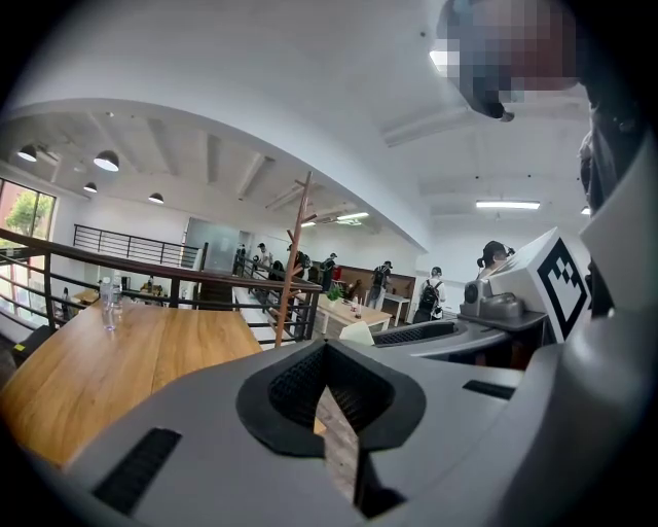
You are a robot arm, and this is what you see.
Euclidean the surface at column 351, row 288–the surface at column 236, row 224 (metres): 4.98
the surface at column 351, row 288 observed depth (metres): 5.27
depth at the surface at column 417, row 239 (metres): 2.99
